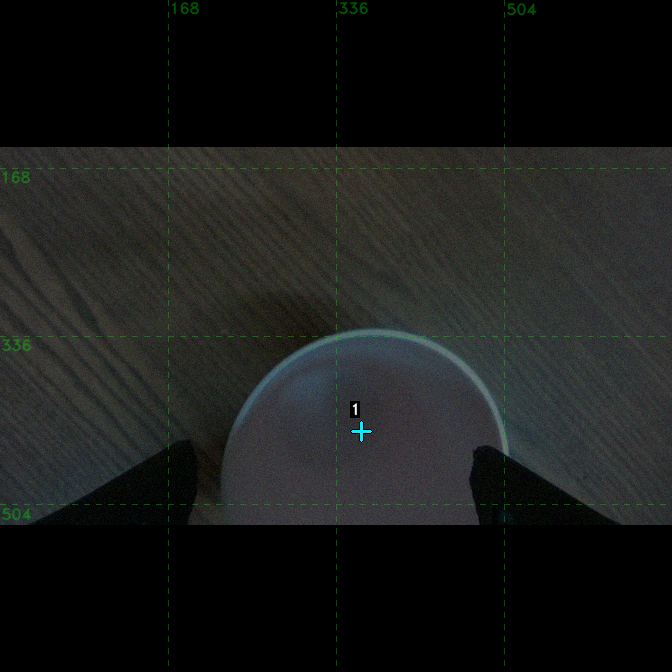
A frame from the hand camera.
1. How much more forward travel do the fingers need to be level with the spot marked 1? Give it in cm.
Close to 5.9cm.
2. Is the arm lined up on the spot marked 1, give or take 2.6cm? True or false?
False.
